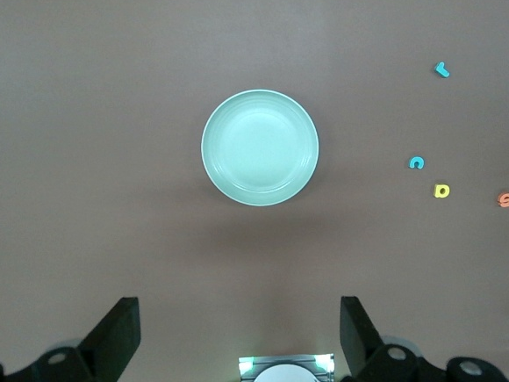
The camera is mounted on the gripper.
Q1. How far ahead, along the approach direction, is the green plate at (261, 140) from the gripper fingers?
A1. 42.9 centimeters more.

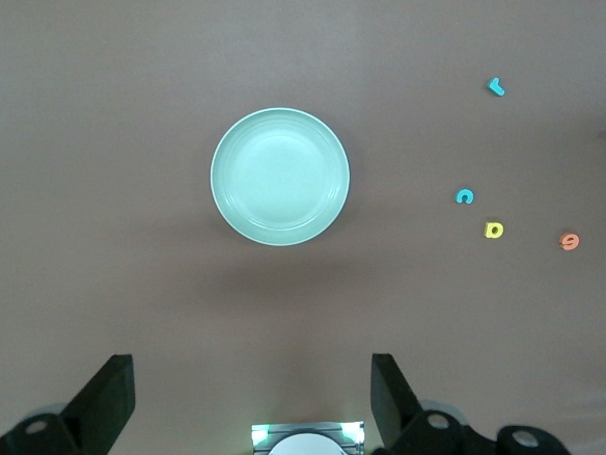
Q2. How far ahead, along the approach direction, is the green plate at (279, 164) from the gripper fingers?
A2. 42.8 centimeters more.

